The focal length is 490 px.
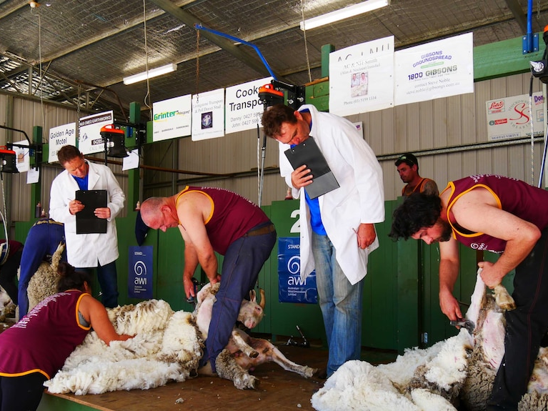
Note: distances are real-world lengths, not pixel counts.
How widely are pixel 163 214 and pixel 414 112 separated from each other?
8.67 m

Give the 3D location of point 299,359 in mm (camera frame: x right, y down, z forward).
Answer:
(195, 1168, 3763)

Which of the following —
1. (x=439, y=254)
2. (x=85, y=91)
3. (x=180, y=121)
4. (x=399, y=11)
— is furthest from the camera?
(x=85, y=91)

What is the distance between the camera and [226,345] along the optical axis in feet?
10.3

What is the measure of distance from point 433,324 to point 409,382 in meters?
1.53

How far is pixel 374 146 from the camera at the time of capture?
1127cm

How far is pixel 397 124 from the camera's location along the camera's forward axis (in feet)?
36.1

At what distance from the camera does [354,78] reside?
13.5ft

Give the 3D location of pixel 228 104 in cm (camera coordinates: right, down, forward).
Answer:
(-47, -104, 512)

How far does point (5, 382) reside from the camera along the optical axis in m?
2.66

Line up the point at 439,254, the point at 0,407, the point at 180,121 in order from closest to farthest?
the point at 0,407 → the point at 439,254 → the point at 180,121

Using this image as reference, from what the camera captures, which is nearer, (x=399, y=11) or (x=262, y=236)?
(x=262, y=236)

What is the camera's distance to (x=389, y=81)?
154 inches

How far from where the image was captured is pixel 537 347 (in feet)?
7.37

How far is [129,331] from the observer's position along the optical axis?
348 centimetres

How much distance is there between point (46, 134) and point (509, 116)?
10546 mm

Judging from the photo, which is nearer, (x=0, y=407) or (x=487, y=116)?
(x=0, y=407)

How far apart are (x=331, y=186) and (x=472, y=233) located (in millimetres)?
831

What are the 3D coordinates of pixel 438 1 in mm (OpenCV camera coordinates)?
(2648, -3282, 8010)

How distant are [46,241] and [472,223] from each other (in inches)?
157

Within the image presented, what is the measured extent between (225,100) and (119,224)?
2.32 meters

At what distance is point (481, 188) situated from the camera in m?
2.28

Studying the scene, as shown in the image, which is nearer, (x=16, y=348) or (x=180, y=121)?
(x=16, y=348)
